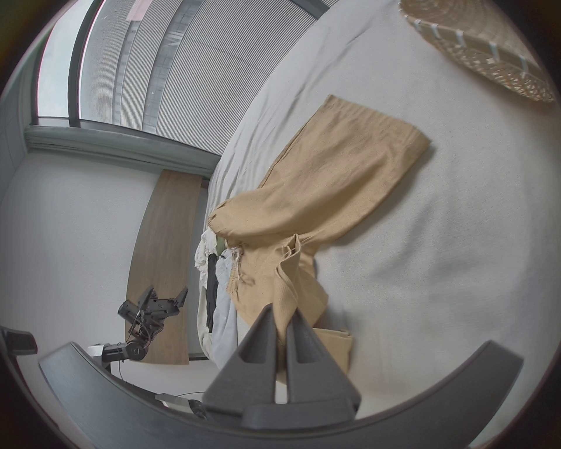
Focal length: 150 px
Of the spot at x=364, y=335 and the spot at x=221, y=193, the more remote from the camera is the spot at x=221, y=193.
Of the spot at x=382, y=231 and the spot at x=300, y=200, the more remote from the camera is the spot at x=300, y=200.
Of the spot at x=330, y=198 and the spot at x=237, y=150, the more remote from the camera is the spot at x=237, y=150.
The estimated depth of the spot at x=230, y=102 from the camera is 36.4 inches.
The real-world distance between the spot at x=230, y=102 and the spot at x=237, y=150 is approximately 22.6 inches.
